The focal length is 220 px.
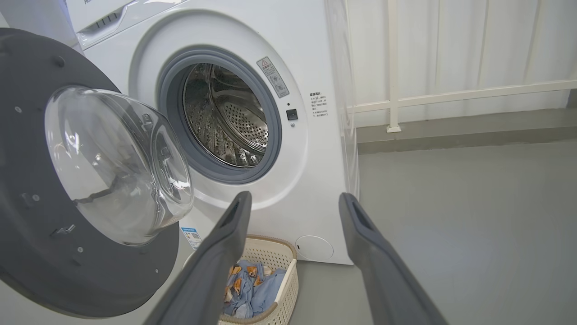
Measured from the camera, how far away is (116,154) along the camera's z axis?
0.311 metres

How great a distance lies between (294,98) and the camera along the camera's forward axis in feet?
1.421

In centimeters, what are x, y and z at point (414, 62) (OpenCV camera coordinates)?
(61.6, -47.5, 103.1)

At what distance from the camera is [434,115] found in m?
1.185

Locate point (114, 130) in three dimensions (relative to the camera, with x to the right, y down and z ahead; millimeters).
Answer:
(-246, -46, 312)

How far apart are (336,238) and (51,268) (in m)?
0.518

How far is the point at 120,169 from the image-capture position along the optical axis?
1.027ft

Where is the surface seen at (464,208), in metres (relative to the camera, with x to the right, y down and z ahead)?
(0.598, 0.155, 0.717)

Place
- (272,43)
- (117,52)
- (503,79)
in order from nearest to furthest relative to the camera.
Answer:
(272,43), (117,52), (503,79)

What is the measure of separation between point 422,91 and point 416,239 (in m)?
0.783

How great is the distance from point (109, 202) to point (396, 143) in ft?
3.862

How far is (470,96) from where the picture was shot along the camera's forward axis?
1.015 meters

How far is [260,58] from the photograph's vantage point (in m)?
0.414

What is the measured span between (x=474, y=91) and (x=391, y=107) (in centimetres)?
37.2

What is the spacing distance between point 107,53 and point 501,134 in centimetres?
149.0

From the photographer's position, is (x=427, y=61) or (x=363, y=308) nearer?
(x=363, y=308)

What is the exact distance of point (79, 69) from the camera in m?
0.337

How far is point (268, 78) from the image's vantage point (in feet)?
1.407

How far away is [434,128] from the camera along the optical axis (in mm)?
1142

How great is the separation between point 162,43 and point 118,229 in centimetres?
37.8

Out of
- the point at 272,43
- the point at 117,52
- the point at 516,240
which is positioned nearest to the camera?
the point at 272,43

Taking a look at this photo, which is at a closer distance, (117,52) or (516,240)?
(117,52)

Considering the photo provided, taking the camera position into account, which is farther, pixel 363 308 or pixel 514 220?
pixel 514 220
